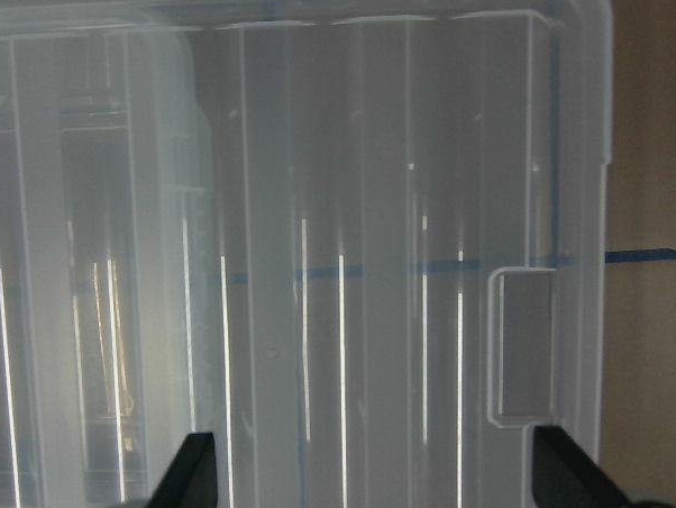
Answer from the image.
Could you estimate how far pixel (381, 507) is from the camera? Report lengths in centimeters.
about 48.3 cm
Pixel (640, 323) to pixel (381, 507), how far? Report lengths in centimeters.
about 28.7 cm
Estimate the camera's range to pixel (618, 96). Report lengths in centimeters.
about 44.4 cm
